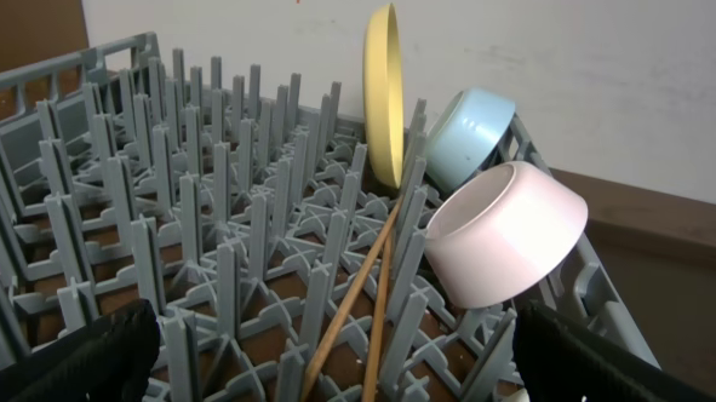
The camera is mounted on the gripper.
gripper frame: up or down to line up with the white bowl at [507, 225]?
Down
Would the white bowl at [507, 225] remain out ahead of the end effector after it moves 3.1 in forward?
Yes
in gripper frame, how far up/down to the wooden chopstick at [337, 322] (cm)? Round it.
Down by 12 cm
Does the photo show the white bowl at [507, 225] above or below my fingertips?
Above
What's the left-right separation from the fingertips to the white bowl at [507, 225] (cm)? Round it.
Right by 11 cm
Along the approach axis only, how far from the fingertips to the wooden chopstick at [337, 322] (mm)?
120 mm
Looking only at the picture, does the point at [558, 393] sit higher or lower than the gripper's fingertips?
Lower
